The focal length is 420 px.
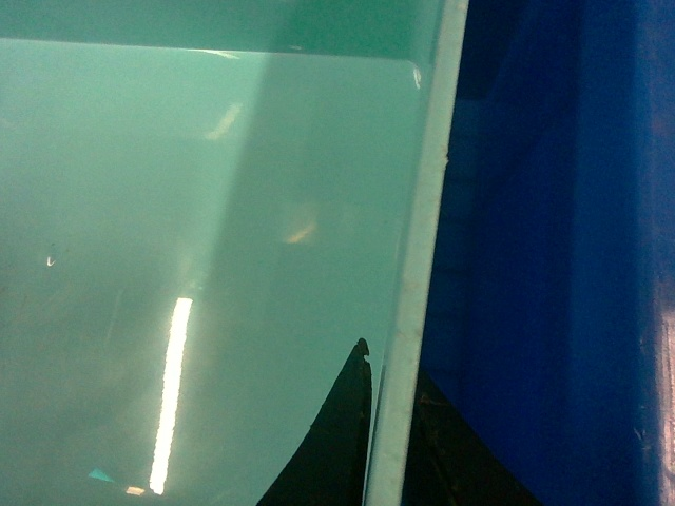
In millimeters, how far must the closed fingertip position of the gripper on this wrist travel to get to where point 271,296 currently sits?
73

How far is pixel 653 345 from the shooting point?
0.091 m

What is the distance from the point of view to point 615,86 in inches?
4.42

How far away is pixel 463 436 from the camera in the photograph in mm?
71

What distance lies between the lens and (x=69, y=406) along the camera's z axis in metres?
0.164

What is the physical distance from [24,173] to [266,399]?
148 millimetres

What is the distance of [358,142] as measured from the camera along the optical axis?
172mm

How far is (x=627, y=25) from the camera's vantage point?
11.3cm

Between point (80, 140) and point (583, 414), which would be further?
point (80, 140)

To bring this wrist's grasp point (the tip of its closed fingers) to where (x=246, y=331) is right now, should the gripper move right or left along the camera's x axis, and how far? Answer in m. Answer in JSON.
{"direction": "left", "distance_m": 0.046}

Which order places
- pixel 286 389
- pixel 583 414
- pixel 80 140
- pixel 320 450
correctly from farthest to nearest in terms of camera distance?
pixel 80 140
pixel 286 389
pixel 583 414
pixel 320 450

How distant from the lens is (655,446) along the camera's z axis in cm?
8.6

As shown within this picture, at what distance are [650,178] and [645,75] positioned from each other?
28 mm

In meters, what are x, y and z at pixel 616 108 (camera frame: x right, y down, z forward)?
(0.072, -0.040, 0.111)

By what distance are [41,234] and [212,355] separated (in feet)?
0.315

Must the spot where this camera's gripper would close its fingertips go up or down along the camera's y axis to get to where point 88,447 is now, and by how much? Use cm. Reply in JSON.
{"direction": "down", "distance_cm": 4.8}

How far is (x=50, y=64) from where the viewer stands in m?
0.196

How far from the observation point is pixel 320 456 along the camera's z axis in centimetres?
6.7

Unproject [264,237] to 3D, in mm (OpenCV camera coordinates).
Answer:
(-32, -9, 169)

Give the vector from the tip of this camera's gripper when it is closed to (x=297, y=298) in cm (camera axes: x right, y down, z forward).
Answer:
(-2.7, -0.8, 6.1)

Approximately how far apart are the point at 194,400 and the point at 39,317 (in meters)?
0.078

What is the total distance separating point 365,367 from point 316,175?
10.4 centimetres

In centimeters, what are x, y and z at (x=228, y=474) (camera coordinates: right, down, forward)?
(-4.1, 7.6, 14.9)

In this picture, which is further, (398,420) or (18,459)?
(18,459)

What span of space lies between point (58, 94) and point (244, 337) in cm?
14.4

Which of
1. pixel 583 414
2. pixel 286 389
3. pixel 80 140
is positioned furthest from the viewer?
pixel 80 140
